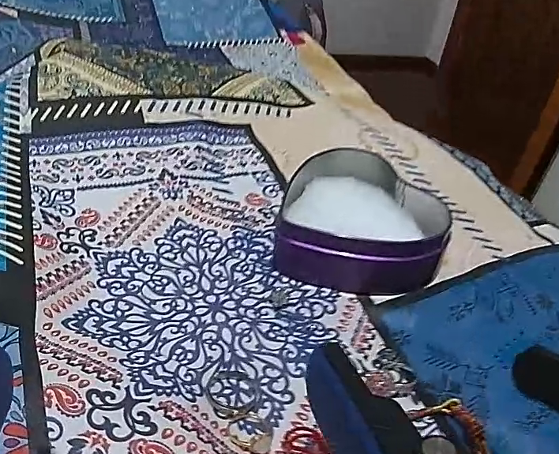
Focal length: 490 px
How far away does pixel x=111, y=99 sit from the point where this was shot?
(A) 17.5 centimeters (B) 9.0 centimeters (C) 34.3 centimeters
C

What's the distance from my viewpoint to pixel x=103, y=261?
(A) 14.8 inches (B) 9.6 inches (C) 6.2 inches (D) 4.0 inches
B

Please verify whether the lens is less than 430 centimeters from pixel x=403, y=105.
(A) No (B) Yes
B

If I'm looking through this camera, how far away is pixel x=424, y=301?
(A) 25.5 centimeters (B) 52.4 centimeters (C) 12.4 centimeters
A

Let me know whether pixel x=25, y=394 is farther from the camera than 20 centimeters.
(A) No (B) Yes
A

